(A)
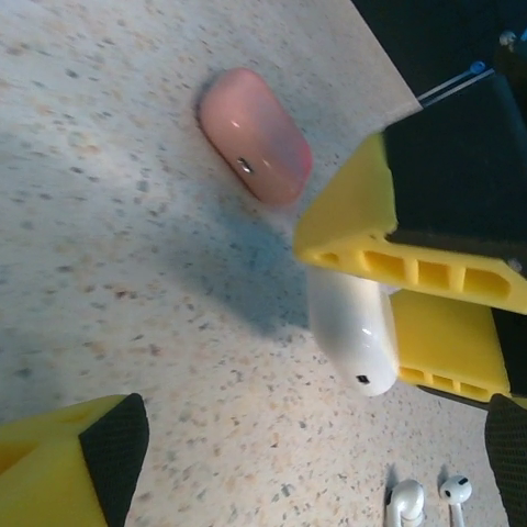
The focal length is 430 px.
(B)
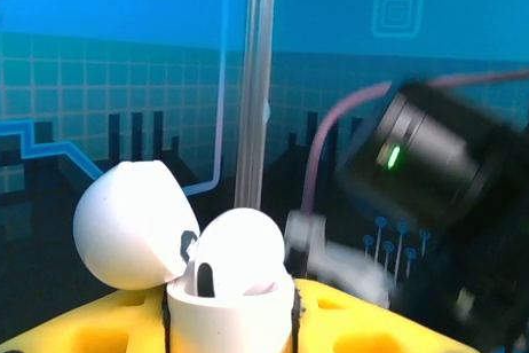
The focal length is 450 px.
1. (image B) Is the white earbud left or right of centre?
left
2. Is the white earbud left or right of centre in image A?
right
